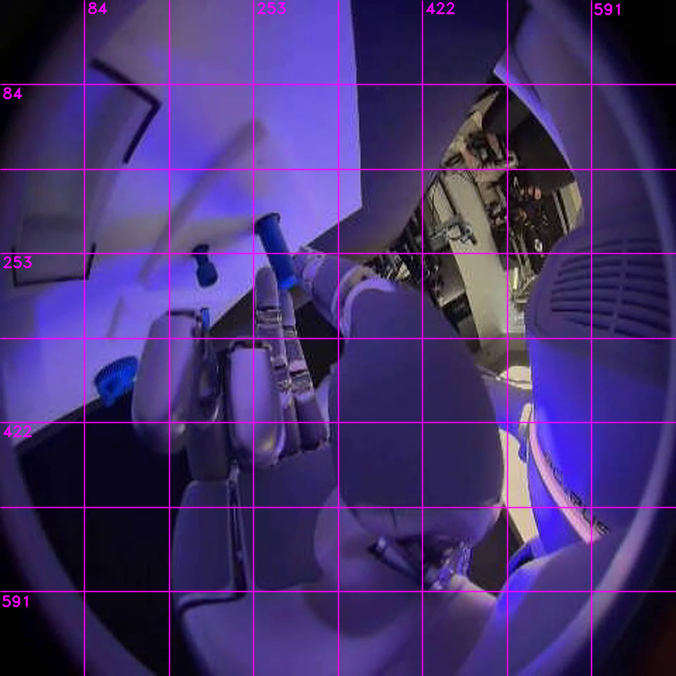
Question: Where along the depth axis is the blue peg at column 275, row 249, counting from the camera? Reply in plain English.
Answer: Roughly 12.4 cm.

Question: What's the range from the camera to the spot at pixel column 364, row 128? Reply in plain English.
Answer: It's 9.9 cm away.

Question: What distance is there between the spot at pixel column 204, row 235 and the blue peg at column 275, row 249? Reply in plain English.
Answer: Straight line: 4.8 cm.

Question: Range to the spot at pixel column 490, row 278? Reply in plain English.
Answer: It's 217.2 cm away.

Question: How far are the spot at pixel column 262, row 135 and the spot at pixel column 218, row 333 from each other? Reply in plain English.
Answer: approx 32.6 cm

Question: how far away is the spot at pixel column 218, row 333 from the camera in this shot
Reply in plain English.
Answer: The spot at pixel column 218, row 333 sits about 32.7 cm away.

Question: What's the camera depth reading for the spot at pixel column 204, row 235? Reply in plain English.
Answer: The spot at pixel column 204, row 235 sits about 9.7 cm away.

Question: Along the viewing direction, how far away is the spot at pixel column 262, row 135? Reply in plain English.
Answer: Around 6.9 cm.

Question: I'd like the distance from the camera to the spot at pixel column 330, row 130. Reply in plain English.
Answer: The spot at pixel column 330, row 130 sits about 8.8 cm away.

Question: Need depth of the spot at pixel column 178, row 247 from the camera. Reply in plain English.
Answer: It's roughly 8.8 cm from the lens.

